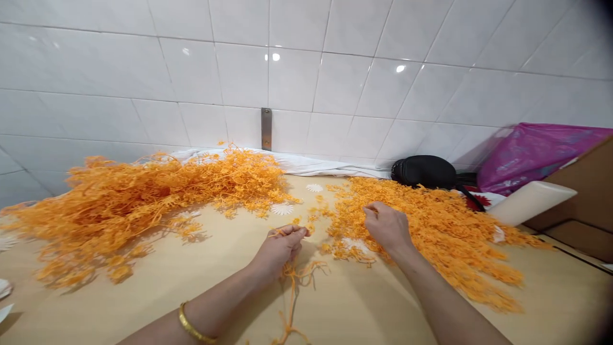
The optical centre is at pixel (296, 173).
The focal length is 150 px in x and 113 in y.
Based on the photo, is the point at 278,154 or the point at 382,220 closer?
the point at 382,220

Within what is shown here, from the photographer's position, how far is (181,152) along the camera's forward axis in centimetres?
53.4

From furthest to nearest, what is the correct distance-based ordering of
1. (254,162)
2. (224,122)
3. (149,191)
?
(224,122), (254,162), (149,191)

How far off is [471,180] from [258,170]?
2.918 feet

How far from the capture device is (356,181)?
568 millimetres

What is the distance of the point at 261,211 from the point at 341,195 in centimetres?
25.9

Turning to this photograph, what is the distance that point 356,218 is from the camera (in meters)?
0.367

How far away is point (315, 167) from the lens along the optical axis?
59.8 cm

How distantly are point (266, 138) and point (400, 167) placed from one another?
534 millimetres

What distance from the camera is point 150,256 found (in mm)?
257

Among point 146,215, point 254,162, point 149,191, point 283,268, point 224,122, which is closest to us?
point 283,268

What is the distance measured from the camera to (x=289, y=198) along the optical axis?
1.399 ft

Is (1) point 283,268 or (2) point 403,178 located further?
(2) point 403,178

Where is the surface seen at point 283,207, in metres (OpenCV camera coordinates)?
(-0.035, 0.123, 0.403)

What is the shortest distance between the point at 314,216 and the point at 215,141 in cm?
51.5

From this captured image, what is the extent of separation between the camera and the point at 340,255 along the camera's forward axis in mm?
288

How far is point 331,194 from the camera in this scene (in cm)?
49.0

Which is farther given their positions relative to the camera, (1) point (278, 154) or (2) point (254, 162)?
(1) point (278, 154)

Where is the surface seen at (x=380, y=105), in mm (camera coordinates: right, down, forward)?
(286, -301, 506)

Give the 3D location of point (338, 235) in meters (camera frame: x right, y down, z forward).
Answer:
(0.094, 0.182, 0.331)

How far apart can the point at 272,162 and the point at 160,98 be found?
0.459 meters

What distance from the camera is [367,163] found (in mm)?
632

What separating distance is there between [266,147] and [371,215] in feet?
1.560
